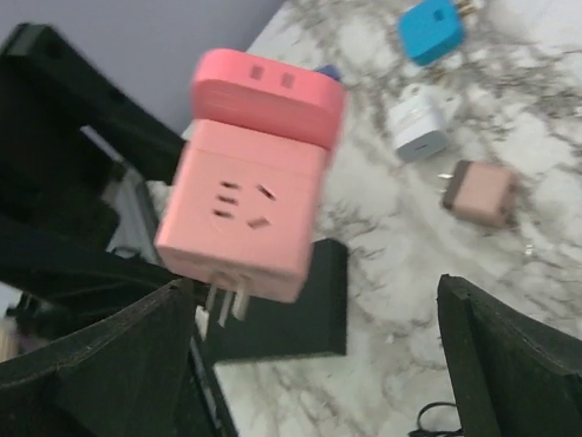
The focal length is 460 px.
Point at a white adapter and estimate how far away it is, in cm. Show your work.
Location: (416, 122)
Edge pixels: (389, 128), (443, 117)
Size in the image = sqrt((443 - 389)**2 + (128 - 117)**2) = 55 px
True size ~ 4.5 cm
Distance from the camera = focal length * true size / size in the image = 460 * 4.5 / 55 = 37.6 cm
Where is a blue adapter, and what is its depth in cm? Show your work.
Location: (433, 25)
Edge pixels: (403, 45), (470, 5)
Size in the image = sqrt((470 - 403)**2 + (45 - 5)**2) = 78 px
True size ~ 7.4 cm
Distance from the camera = focal length * true size / size in the image = 460 * 7.4 / 78 = 43.6 cm
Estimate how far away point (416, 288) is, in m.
0.37
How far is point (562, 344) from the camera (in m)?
0.09
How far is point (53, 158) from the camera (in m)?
0.22
